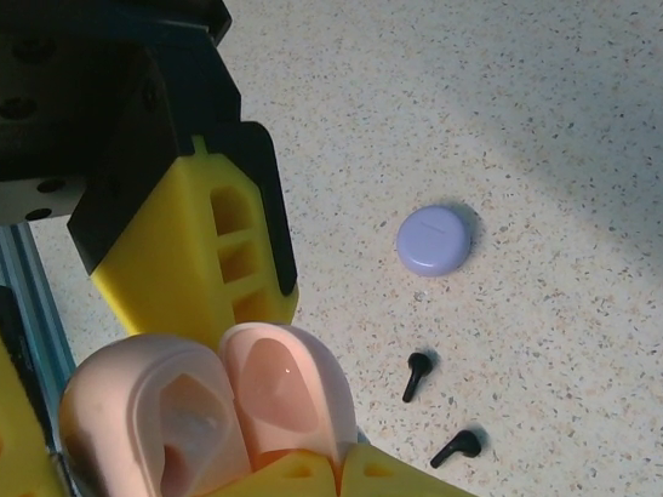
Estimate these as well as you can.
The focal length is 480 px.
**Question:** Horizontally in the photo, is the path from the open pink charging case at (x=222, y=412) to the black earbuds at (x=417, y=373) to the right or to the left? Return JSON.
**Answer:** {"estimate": "right"}

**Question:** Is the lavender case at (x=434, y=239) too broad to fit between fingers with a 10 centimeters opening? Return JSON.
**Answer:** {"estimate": false}

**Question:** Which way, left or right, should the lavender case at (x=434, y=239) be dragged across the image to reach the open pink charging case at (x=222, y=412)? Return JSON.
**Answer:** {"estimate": "left"}

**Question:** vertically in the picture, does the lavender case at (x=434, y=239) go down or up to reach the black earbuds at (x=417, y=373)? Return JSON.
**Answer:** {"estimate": "down"}

